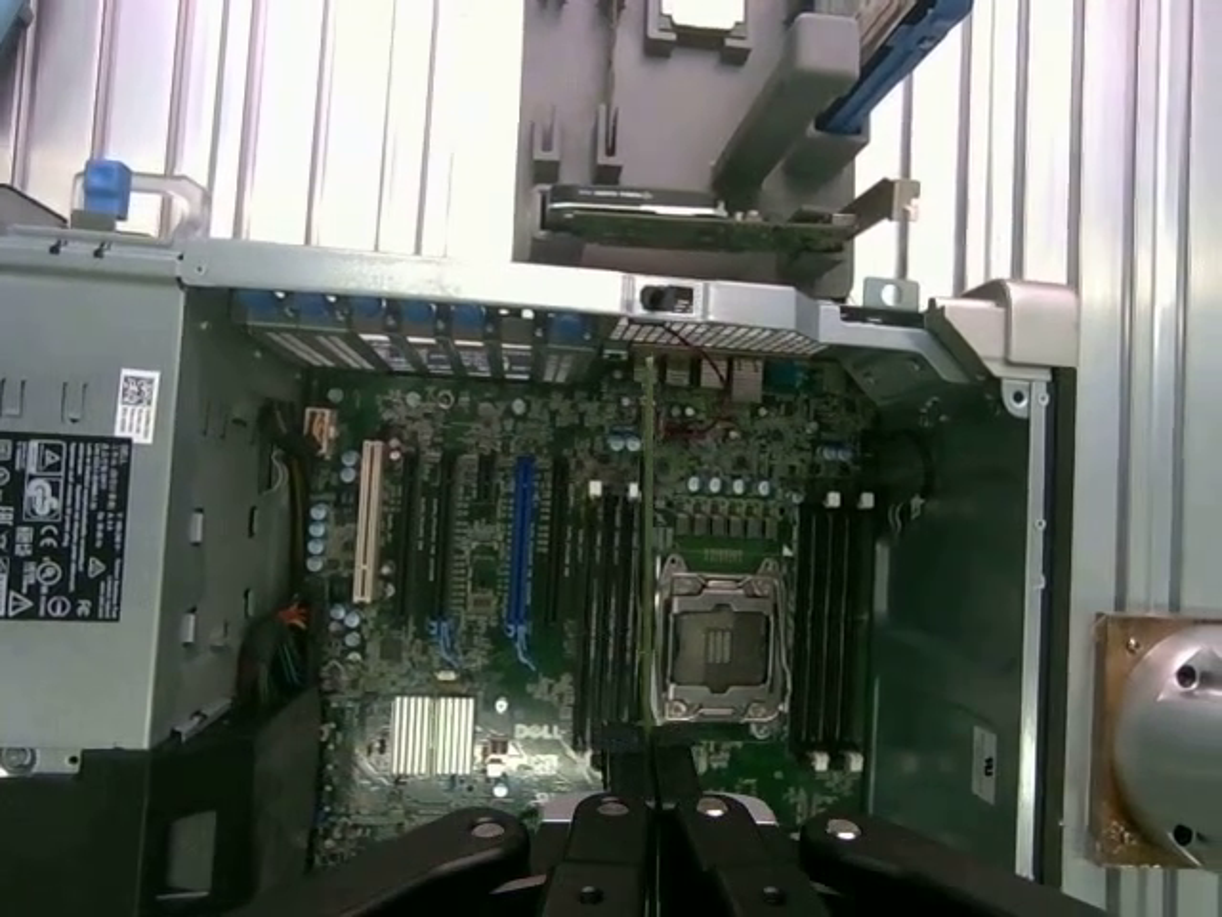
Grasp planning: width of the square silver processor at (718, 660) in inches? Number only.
2.8
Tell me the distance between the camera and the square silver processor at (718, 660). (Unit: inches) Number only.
16.6
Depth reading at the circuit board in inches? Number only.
16.3
